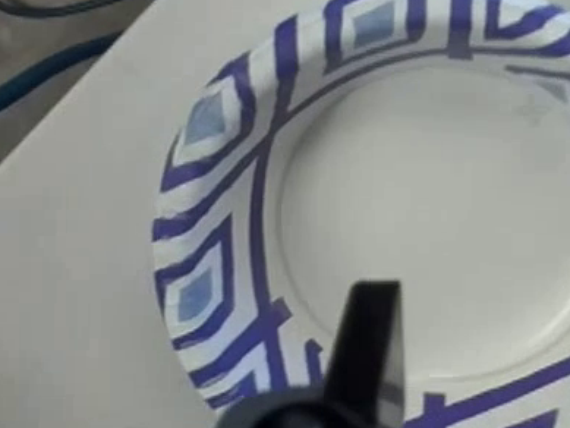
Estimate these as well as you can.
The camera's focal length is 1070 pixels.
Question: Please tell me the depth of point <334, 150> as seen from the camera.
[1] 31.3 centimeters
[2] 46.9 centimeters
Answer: 1

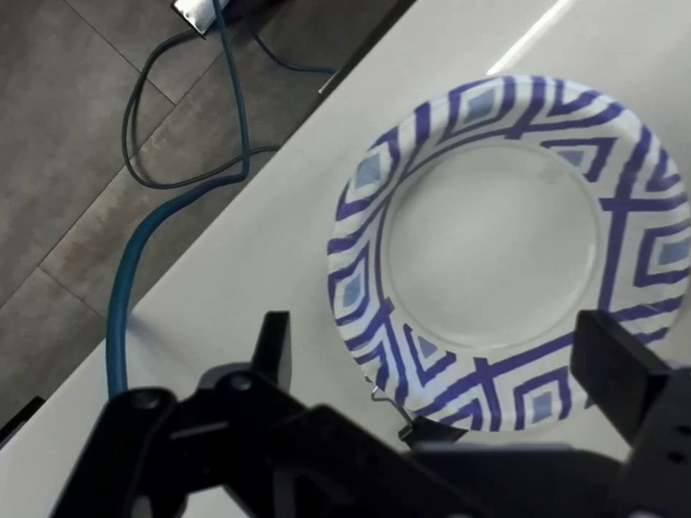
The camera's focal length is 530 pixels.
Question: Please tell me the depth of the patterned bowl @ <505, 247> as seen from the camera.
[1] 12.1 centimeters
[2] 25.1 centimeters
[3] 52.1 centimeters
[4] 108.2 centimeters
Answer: 2

